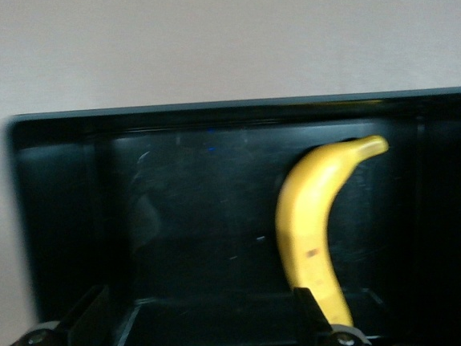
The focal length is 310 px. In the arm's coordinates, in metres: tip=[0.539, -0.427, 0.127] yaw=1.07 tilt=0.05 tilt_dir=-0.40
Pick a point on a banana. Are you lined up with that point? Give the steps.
Banana: pixel (315, 181)
Spot straight below the gripper: (208, 234)
Gap right in the image ≈ 0.088 m
Gap up in the image ≈ 0.052 m
Image right, in the arm's axes = (cos(yaw), sin(yaw)) = (cos(1.07), sin(1.07)) = (0.480, 0.877)
Image up, in the arm's axes = (-sin(yaw), cos(yaw)) = (-0.877, 0.480)
Move = gap right × image right + gap up × image up = 0.088 × (0.480, 0.877) + 0.052 × (-0.877, 0.480) = (-0.003, 0.102) m
Target = tip + move = (0.539, -0.427) + (-0.003, 0.102) = (0.536, -0.325) m
Distance to move = √((-0.003)² + 0.102²) = 0.102 m
Lined up (within 0.02 m)? 0.102 ≥ 0.02, so no
